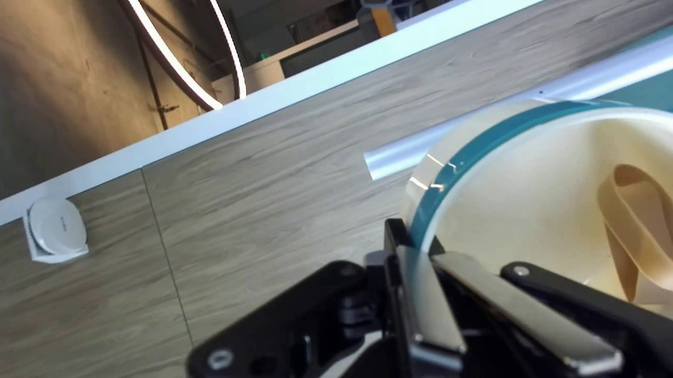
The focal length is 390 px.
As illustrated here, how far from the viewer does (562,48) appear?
4.360ft

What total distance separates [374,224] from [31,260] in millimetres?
1351

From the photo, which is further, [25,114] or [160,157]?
[25,114]

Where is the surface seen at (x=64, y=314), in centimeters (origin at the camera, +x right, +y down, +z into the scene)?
(-105.7, 47.8, 149.2)

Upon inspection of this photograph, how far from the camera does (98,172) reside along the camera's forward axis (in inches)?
58.74

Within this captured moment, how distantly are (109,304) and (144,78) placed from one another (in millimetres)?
2598

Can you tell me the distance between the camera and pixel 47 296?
59.05 inches

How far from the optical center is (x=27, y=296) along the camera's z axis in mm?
1507

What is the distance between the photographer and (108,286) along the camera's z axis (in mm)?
1475

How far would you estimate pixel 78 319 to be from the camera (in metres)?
1.488

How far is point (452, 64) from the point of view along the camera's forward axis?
1.357 metres

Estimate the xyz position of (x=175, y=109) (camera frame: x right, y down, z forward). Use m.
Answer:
(-1.599, -0.798, 3.787)

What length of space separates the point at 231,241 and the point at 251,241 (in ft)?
0.256

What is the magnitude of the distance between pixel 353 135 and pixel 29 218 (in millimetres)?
1156

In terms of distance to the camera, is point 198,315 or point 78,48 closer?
point 198,315

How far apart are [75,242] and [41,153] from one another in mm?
1465

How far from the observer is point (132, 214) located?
1474 millimetres

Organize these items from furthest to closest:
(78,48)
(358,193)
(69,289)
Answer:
(78,48), (69,289), (358,193)

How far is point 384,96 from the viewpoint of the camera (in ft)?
4.452

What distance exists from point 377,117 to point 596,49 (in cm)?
78.1

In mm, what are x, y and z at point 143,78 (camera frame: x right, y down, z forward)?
(-1734, -1007, 3441)

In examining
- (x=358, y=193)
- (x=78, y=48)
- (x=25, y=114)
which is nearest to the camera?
(x=358, y=193)
